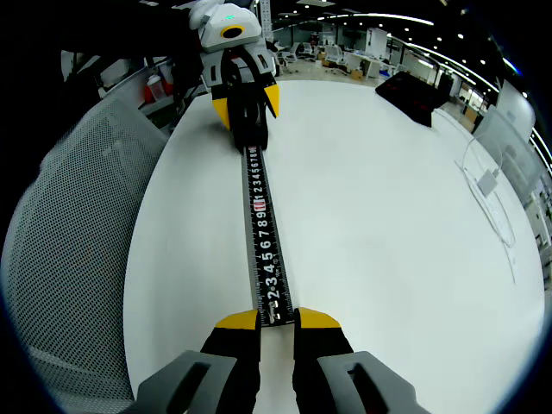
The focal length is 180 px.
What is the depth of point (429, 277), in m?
0.129
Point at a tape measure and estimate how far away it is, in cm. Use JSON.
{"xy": [272, 297], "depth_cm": 12.1}
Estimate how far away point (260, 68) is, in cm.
18.6
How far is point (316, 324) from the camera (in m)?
0.081
